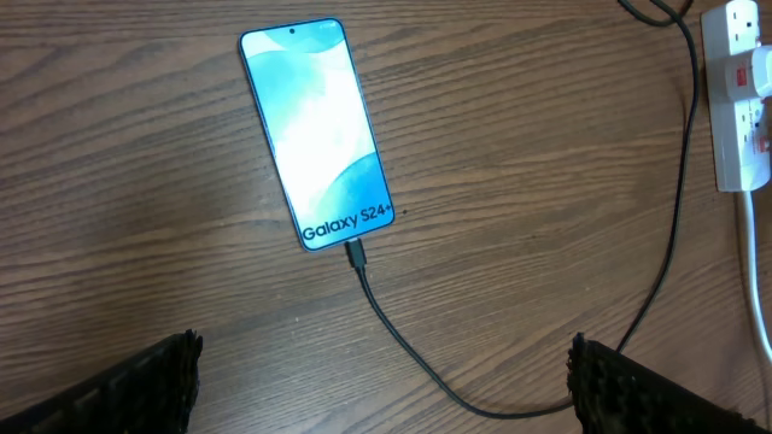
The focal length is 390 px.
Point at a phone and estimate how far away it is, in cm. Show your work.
Location: (298, 60)
Edges: (287, 24), (350, 238)
Span in the image = √((350 - 287)² + (238 - 24)²) = 223 px
Real span ≈ 15.7 cm
Depth = focal length · real span / span in the image = 390 · 15.7 / 223 = 27.5 cm
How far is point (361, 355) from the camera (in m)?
0.312
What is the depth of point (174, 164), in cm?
25.8
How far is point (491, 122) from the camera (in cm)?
34.2
